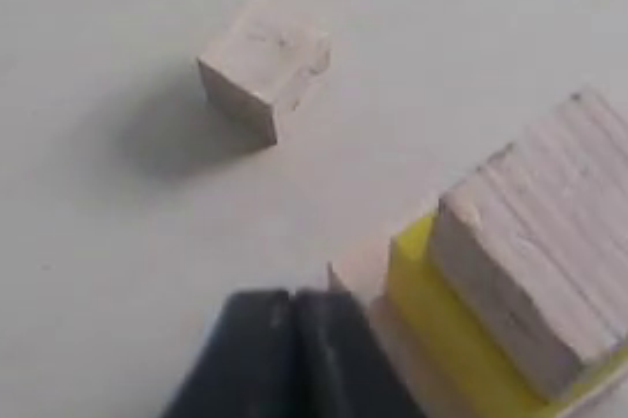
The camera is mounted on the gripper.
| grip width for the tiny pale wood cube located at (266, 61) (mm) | 44 |
